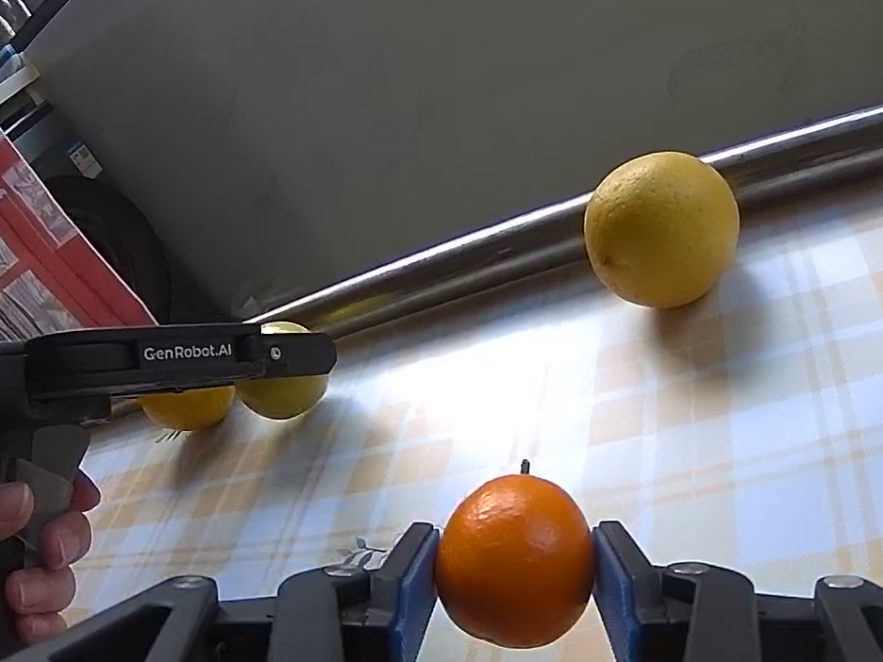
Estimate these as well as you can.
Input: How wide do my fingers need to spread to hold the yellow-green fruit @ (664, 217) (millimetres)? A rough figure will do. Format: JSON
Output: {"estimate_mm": 57}
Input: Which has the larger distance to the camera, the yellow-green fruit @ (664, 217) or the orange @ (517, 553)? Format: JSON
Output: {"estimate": "yellow-green fruit"}
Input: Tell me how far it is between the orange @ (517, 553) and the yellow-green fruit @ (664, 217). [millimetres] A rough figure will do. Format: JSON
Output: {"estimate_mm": 142}
